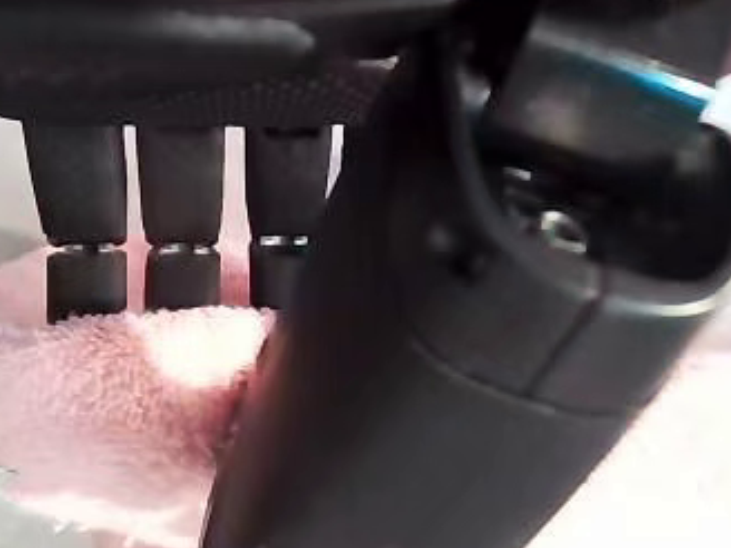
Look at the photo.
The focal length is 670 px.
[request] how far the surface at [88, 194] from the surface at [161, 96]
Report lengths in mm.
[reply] The distance is about 46 millimeters.
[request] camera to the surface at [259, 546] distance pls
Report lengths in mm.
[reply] 81 millimeters from the camera.
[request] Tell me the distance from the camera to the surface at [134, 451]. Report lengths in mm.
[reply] Approximately 102 millimeters.
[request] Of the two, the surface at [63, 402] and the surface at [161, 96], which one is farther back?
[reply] That's the surface at [63, 402].
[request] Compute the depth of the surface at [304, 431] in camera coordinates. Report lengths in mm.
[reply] It's 71 millimeters away.
